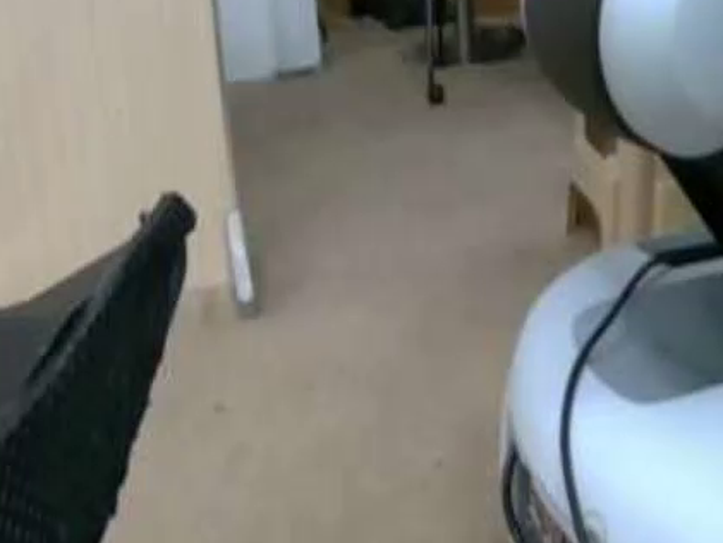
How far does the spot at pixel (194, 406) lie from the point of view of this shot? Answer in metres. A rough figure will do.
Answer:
Roughly 1.25 metres from the viewpoint.
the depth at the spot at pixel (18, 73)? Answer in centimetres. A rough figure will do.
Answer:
I'd estimate 145 centimetres.
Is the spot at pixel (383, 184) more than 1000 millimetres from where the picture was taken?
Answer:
Yes.
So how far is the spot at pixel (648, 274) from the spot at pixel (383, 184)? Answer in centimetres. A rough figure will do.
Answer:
Roughly 121 centimetres.
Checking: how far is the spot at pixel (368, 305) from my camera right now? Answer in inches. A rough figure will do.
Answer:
I'd say 58 inches.
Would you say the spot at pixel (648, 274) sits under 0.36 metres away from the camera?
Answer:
No.
